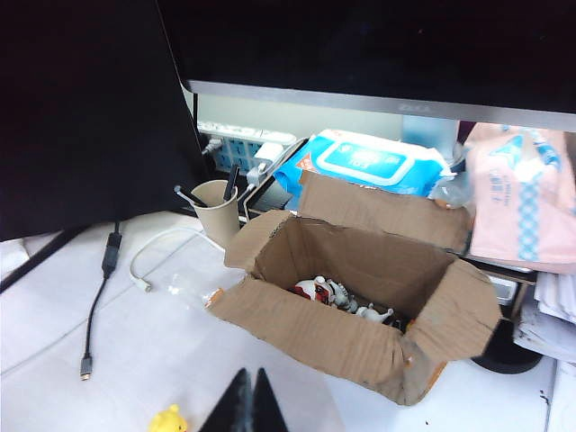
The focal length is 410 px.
What depth does the camera see the white desk seen at (x=135, y=360) at? -> It's 527 millimetres away.
What's the as-the-crow-flies distance from the white desk seen at (x=135, y=360) to the point at (x=122, y=387)? -> Best guess: 36 millimetres.
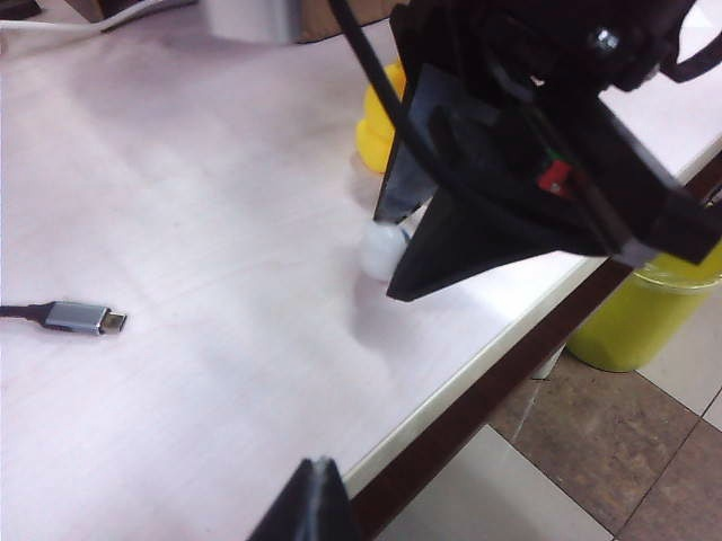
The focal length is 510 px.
What depth does the camera see the point at (x=178, y=516) at? -> It's 158 millimetres away.
What's the as-the-crow-flies distance from the duck seen at (x=378, y=125) to the point at (x=469, y=271)? -> Best guess: 105 millimetres.
